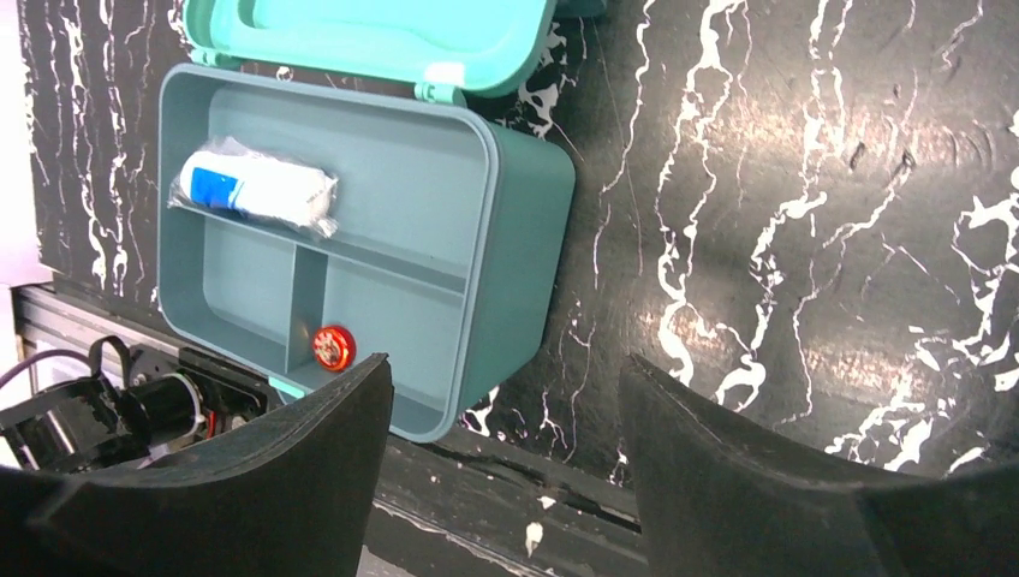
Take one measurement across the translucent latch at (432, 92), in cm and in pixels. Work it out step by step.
Actual span ~ 2.1 cm
Endpoints: (414, 90), (463, 96)
Apparent span = sqrt((463 - 414)**2 + (96 - 90)**2) = 49 px
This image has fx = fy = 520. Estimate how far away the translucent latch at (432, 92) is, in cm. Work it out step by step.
Depth = focal length * actual span / apparent span = 520 * 2.1 / 49 = 22.3 cm
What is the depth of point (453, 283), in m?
0.25
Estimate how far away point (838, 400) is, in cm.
29.0
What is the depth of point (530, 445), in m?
0.38
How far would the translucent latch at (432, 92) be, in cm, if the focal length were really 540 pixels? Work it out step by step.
Depth = focal length * actual span / apparent span = 540 * 2.1 / 49 = 23.1 cm
